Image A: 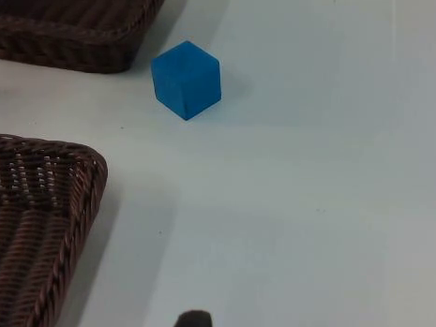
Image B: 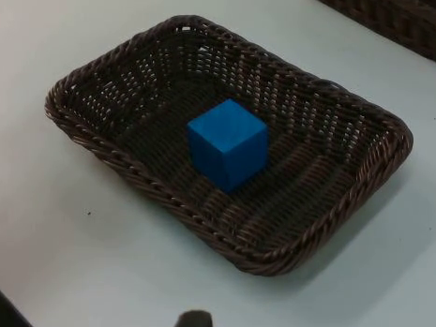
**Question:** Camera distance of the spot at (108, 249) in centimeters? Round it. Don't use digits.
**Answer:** Forty-eight centimetres.

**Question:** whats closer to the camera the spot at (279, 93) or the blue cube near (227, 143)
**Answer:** The blue cube near (227, 143).

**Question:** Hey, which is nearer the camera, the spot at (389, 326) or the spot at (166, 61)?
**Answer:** The spot at (389, 326).

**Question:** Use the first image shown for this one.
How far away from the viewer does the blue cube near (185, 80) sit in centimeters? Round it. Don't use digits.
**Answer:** Fifty-four centimetres.

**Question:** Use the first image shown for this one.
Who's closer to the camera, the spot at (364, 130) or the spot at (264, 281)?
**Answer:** The spot at (264, 281).

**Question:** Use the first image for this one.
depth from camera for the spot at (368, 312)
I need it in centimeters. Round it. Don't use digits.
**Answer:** Forty-two centimetres.

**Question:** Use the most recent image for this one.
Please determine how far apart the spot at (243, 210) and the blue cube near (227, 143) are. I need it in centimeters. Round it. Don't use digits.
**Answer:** Six centimetres.

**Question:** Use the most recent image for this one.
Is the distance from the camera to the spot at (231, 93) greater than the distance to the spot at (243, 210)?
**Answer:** Yep.

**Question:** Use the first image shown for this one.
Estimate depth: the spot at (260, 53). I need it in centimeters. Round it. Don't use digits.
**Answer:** Sixty-five centimetres.

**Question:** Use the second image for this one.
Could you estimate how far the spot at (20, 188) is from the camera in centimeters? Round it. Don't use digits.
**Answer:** Fifty-three centimetres.

